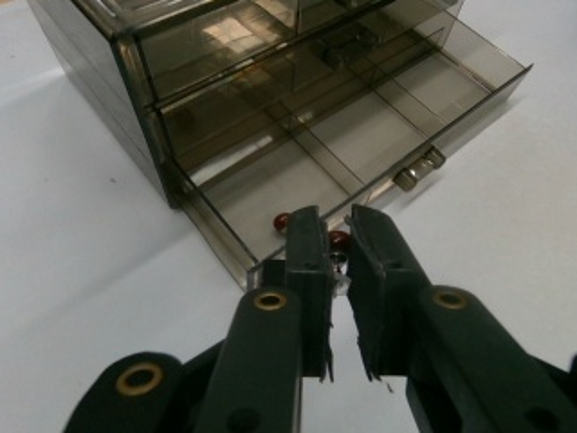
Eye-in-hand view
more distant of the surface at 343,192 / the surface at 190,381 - the surface at 343,192
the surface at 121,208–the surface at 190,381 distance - 6.6 in
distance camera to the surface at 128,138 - 7.5 in
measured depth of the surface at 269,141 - 9.0 in
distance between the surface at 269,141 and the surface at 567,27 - 11.4 in
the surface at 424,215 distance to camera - 8.6 in
